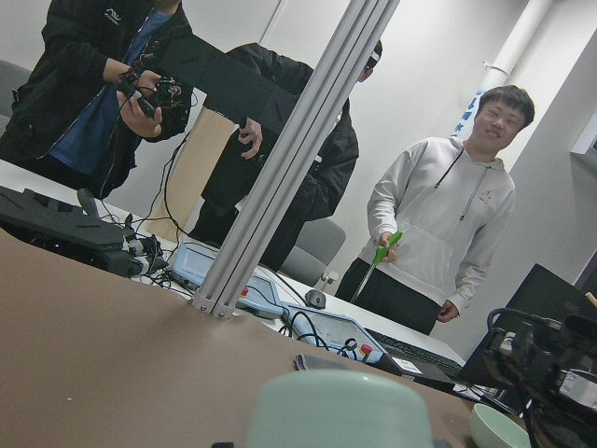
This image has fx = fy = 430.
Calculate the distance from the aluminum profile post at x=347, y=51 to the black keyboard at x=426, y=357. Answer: approximately 1.078 meters
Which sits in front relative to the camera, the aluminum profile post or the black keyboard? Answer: the aluminum profile post
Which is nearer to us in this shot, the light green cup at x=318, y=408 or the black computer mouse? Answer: the light green cup
